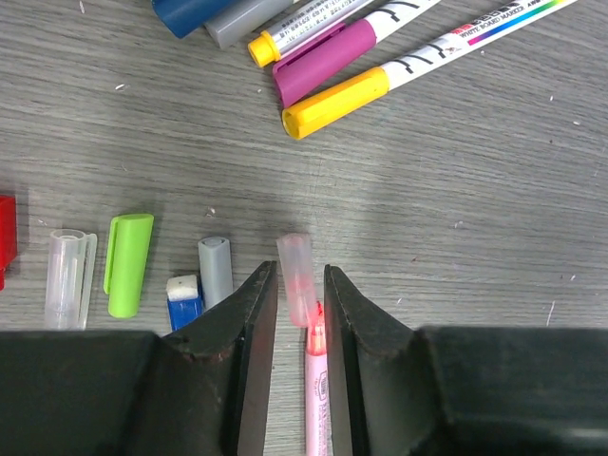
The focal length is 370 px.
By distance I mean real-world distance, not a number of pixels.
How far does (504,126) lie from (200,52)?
0.136 m

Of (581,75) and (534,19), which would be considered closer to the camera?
(534,19)

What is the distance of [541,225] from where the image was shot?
196 mm

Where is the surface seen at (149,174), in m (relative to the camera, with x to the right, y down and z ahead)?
(-0.058, -0.021, 0.138)

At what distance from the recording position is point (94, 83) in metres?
0.125

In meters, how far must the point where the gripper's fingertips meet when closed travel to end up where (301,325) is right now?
0.030

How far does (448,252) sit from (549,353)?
0.526 feet

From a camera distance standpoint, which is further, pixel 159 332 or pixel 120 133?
pixel 159 332

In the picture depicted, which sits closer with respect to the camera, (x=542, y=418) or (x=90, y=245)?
(x=542, y=418)

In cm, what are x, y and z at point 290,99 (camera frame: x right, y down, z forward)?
(-0.5, -4.7, 13.3)

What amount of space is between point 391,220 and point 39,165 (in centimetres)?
14.1

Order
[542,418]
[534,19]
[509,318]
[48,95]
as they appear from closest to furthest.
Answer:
[542,418], [48,95], [534,19], [509,318]

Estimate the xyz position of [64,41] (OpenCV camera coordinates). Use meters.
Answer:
(-0.078, -0.061, 0.119)

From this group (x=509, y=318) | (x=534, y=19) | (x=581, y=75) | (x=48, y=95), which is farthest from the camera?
(x=509, y=318)

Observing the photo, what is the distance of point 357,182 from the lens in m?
0.161

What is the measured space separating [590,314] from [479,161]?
14.1cm

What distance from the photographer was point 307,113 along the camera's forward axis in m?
0.134

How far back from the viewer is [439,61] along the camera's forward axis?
0.142 m

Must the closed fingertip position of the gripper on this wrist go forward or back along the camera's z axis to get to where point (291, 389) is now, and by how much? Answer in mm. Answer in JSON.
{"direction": "forward", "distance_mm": 39}

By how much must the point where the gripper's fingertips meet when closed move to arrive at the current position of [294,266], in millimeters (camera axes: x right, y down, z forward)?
(-2, -2, 5)

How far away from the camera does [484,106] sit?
6.49 inches

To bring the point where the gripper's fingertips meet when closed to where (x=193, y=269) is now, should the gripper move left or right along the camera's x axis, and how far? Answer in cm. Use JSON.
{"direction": "left", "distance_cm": 4.4}

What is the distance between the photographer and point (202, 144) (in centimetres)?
14.0

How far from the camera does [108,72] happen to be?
0.125 m

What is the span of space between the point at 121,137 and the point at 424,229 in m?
0.135

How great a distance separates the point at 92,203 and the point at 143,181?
2.0cm

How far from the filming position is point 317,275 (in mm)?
171
